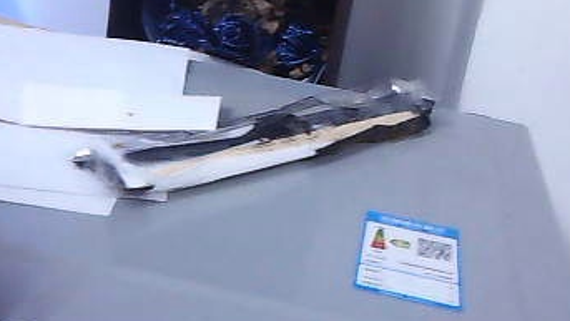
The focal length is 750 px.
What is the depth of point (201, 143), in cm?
38.2
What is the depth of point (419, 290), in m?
0.310
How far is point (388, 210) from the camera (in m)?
0.366
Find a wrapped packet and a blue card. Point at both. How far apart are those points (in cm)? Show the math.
Wrapped packet: pixel (255, 135), depth: about 39.9 cm
Blue card: pixel (411, 256), depth: about 33.2 cm
Difference in the image plane: about 9.0 cm
Depth difference = 39.9 - 33.2 = 6.7 cm
Straight-line distance = sqrt(difference in the image plane^2 + depth difference^2) = sqrt(9.0^2 + 6.7^2) = 11.2 cm
